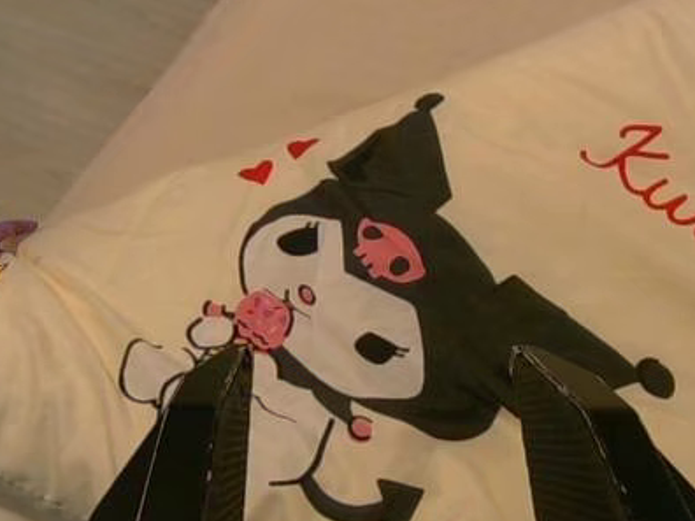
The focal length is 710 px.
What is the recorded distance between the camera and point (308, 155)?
16.16 inches

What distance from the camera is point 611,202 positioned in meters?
0.388

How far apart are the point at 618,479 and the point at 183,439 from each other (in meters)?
0.049

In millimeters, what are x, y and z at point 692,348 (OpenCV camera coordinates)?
(166, 43, 349)

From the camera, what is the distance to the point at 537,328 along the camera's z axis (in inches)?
13.48

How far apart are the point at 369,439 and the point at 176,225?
160mm

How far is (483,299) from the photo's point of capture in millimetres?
348

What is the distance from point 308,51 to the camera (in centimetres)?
58.1

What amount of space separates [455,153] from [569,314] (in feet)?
0.363

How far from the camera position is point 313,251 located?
354mm

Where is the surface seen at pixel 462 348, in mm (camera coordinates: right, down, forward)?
(53, 41, 330)

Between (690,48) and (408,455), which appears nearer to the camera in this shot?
(408,455)

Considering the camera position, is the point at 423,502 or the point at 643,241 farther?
the point at 643,241

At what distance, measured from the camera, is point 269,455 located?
0.273 meters

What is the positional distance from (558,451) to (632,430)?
1.3 cm

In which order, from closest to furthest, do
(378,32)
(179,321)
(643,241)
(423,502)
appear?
(423,502) → (179,321) → (643,241) → (378,32)

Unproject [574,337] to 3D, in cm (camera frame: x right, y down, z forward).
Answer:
(10.8, 3.7, 34.3)

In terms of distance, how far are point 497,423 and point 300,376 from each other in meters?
0.087

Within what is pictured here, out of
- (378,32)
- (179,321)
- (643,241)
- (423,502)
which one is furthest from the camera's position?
(378,32)

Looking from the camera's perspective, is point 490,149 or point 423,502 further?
point 490,149

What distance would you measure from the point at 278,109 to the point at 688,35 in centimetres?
28.2

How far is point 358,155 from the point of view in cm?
40.4

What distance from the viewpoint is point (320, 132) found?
43.0 cm
